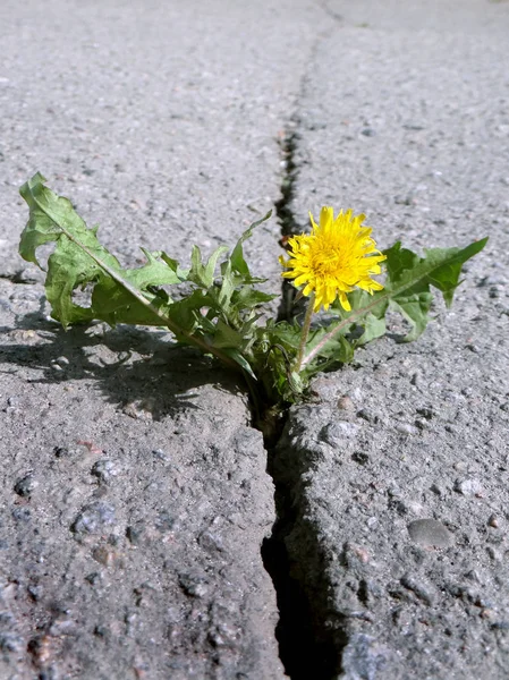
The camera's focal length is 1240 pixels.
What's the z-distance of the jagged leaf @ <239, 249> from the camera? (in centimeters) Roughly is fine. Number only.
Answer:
41
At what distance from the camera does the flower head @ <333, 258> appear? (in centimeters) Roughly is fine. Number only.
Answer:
39
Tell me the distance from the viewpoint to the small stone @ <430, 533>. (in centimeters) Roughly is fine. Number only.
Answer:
37
